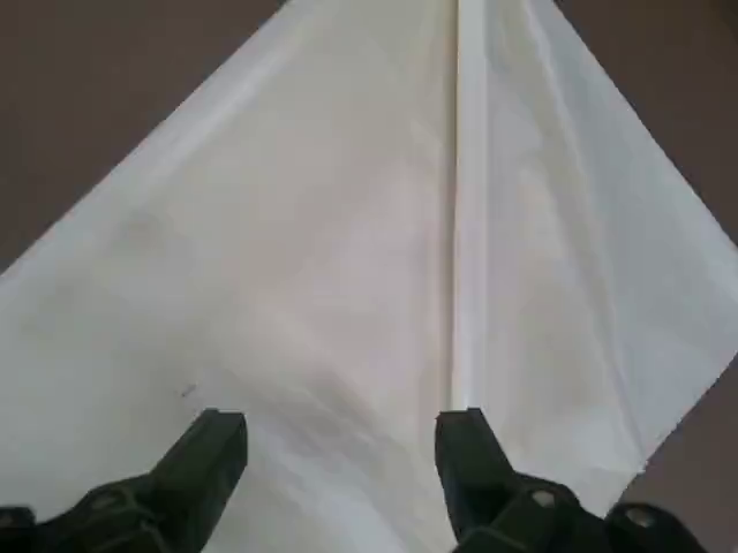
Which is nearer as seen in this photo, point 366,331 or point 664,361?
point 366,331

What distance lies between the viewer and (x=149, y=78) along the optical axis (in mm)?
277

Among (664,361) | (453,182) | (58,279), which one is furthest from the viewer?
(664,361)

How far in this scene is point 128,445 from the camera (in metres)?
0.29

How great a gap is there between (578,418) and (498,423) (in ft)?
0.23

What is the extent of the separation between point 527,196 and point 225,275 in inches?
9.00

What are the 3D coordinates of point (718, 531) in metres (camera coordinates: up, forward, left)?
(-0.229, 0.405, -0.316)

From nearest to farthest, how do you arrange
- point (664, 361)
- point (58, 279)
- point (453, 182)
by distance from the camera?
point (58, 279) → point (453, 182) → point (664, 361)

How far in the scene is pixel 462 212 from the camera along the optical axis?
328 mm

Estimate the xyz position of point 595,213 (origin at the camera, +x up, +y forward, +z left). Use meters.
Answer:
(0.054, 0.354, -0.178)

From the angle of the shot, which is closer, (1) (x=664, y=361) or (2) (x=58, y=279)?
(2) (x=58, y=279)

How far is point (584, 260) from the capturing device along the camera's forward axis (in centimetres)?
35.5

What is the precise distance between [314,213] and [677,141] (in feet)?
1.01

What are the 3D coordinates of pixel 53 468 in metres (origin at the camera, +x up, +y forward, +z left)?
(-0.117, 0.277, 0.200)

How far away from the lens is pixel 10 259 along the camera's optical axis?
0.27 metres

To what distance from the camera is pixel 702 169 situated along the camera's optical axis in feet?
1.23

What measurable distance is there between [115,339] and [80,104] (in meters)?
0.15

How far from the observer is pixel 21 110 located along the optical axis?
10.37 inches

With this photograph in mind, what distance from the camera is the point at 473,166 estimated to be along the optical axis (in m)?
0.33

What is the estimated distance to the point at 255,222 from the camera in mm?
297

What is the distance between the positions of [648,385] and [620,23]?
0.30m

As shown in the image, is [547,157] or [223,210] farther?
[547,157]

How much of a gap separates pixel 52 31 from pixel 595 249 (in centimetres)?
40.1
